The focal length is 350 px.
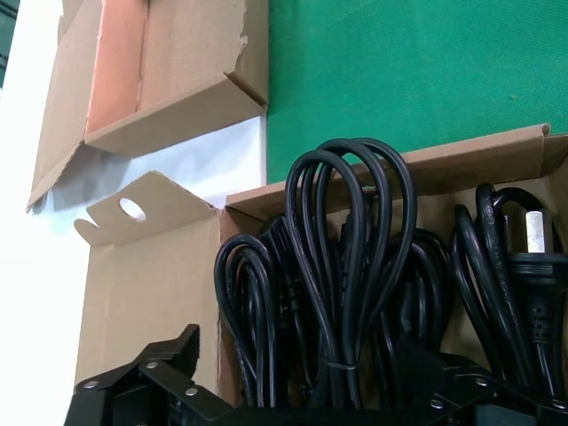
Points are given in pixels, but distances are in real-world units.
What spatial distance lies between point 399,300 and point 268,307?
7.5 cm

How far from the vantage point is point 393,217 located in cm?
21.3

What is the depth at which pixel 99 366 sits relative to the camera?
0.990 feet

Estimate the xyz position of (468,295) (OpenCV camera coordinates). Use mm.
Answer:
(85, 38, 158)

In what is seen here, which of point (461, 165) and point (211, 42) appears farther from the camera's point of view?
point (211, 42)

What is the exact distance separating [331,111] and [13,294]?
45.9 cm

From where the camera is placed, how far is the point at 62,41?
18.36 inches

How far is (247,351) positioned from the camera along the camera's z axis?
212mm

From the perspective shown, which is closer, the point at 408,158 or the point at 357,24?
the point at 408,158

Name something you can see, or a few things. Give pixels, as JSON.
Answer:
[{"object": "black coiled power cords", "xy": [350, 267]}]

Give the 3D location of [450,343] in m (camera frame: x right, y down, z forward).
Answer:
(0.090, 0.071, 0.185)

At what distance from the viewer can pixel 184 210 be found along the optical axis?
0.832ft

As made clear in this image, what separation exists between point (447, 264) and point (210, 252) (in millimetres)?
147

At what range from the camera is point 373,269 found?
0.161 m

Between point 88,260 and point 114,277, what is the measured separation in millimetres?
59

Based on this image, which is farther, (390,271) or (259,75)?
(259,75)

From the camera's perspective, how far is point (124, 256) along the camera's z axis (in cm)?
31.5

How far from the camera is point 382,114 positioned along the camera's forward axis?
0.784ft
